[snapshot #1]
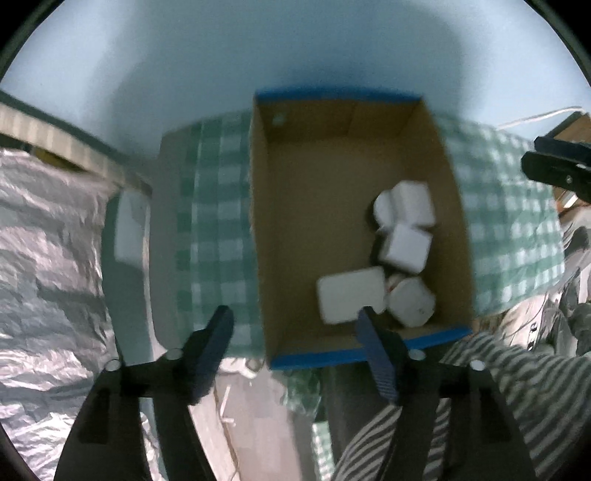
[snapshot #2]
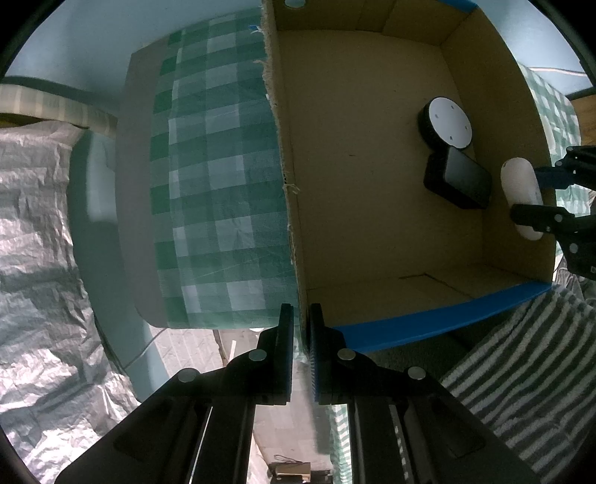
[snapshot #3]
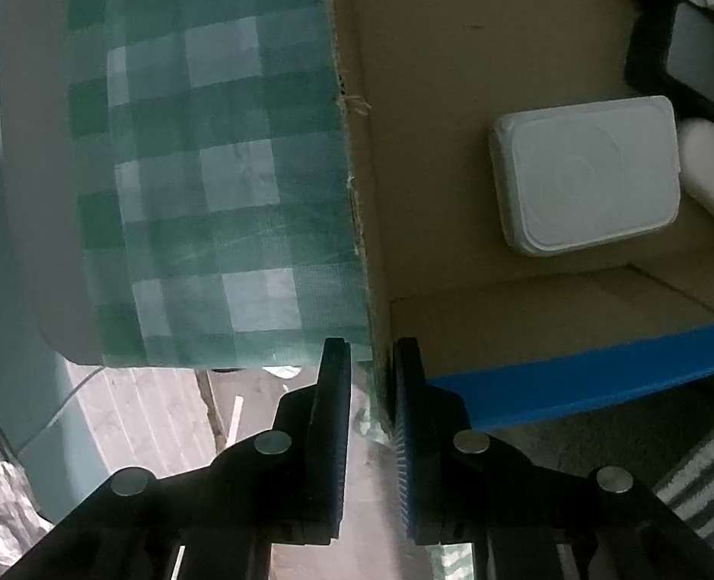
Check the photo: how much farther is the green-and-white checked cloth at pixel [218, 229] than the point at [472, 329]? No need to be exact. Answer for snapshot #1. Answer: 14 centimetres
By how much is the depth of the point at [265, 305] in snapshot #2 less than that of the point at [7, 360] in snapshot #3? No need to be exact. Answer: 17 centimetres
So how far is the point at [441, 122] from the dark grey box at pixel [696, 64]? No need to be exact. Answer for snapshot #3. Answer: 13 centimetres
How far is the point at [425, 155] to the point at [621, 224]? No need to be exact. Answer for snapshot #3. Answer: 10 centimetres
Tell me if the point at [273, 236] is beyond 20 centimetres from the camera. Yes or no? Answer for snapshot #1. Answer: yes
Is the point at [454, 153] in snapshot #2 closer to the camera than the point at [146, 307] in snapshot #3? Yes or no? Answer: yes
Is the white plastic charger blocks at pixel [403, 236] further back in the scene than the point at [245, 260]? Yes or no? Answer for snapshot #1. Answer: no
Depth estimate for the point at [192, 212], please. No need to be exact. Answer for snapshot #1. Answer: 33 centimetres
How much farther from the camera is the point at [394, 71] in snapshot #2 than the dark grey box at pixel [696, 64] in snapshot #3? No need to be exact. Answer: 3 centimetres
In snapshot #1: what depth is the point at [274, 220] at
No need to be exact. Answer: 32 centimetres
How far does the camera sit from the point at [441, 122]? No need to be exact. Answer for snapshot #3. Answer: 20 centimetres
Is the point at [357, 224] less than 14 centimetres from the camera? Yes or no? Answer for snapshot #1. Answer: no
